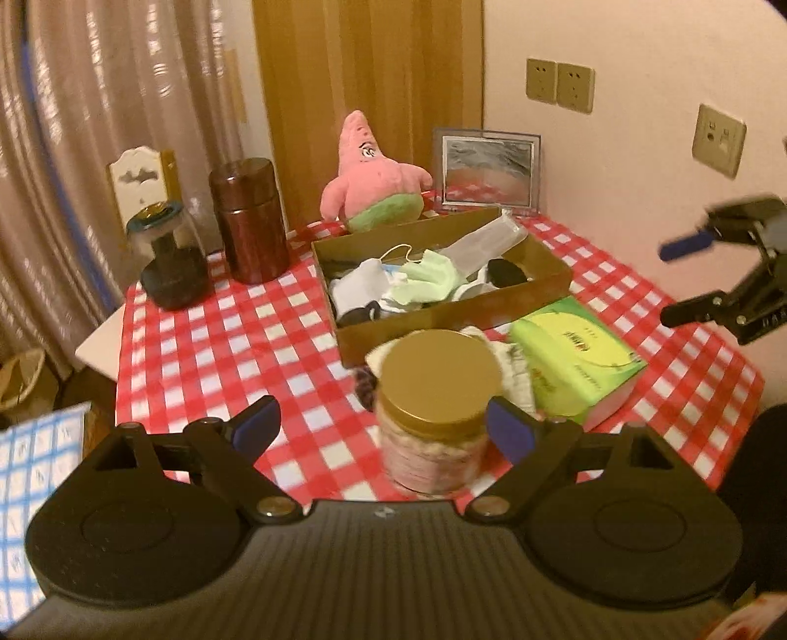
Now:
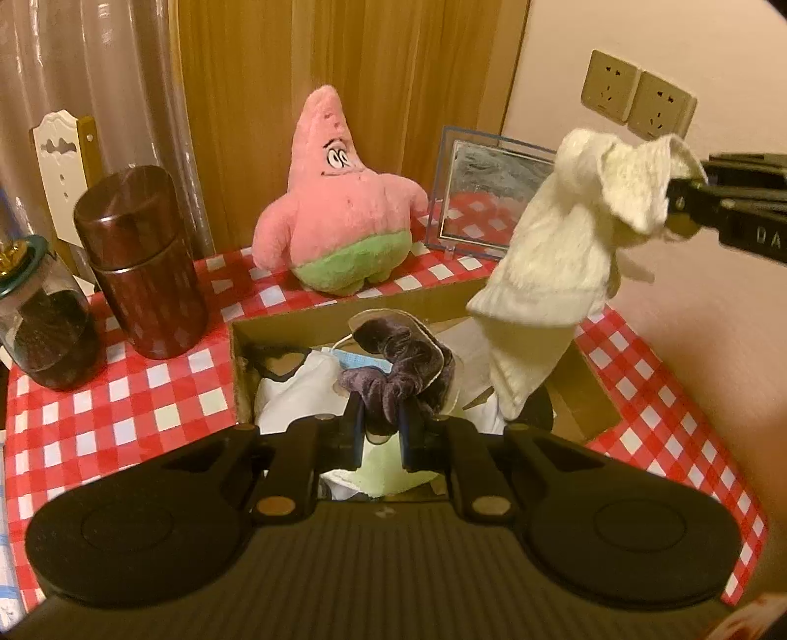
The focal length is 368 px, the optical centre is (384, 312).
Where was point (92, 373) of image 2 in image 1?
[203, 297]
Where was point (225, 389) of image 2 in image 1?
[307, 291]
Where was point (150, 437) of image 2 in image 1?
[252, 322]
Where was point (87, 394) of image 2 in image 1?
[200, 308]
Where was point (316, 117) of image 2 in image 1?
[352, 130]
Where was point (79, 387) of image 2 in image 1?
[192, 305]
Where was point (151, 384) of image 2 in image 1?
[251, 296]
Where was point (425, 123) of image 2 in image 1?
[424, 131]
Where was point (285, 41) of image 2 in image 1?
[326, 83]
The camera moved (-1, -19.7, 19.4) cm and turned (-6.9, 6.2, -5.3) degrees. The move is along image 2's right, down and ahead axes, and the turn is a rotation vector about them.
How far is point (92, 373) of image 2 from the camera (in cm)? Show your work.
In image 1: (203, 297)
Lens distortion: too large to triangulate
Depth by eye ≈ 33.6 cm
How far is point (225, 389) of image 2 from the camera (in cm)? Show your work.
In image 1: (307, 291)
Lens distortion: too large to triangulate
Depth by eye ≈ 35.9 cm
